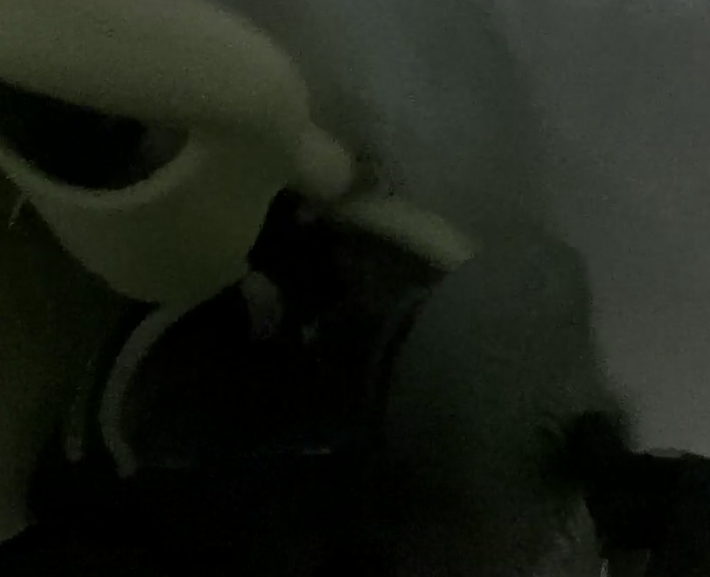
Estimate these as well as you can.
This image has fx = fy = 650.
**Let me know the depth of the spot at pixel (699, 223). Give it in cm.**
~31.6 cm.

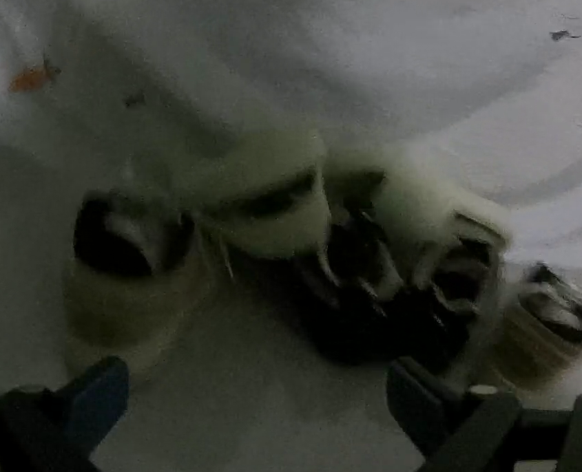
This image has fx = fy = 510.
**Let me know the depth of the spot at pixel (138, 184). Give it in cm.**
~38.4 cm.

